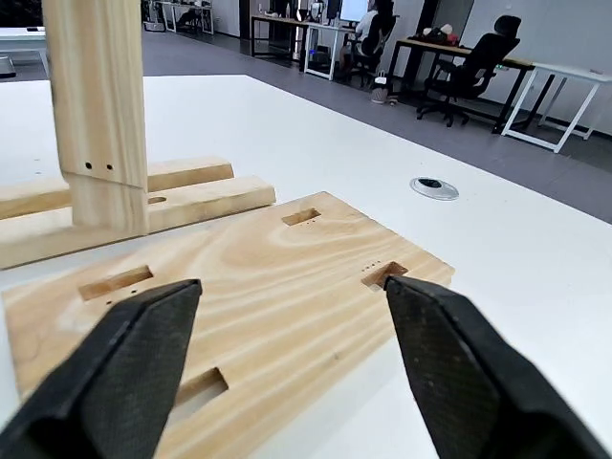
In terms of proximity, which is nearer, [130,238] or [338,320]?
[338,320]

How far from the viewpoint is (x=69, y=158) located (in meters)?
0.160

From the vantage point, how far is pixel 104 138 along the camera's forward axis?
158 millimetres

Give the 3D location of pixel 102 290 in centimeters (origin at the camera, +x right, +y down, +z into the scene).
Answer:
(-10.0, 1.8, 14.7)

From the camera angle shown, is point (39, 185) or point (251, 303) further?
point (39, 185)

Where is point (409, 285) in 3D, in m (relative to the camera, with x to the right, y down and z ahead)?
(0.032, 0.009, 0.084)

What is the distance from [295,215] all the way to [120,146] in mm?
111

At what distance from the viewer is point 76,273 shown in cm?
15.2

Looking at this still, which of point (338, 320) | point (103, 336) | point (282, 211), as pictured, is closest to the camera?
point (103, 336)

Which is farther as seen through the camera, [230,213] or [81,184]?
[230,213]

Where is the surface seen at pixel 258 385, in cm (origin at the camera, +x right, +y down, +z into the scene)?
(-1.6, 5.0, 11.2)

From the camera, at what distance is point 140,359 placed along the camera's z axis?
0.064 m

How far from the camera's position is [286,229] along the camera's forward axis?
0.193m

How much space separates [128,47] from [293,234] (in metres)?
0.127

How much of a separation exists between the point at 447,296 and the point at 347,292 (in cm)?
8.4

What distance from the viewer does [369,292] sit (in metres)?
0.154

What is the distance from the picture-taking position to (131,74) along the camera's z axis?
5.75 inches

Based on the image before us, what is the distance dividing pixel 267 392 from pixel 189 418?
0.093 feet

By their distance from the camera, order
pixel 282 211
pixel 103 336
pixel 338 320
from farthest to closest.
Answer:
1. pixel 282 211
2. pixel 338 320
3. pixel 103 336

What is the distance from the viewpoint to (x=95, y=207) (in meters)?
0.180

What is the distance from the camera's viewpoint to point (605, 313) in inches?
8.17

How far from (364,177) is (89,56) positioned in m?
0.267

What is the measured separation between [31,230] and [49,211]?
0.021m
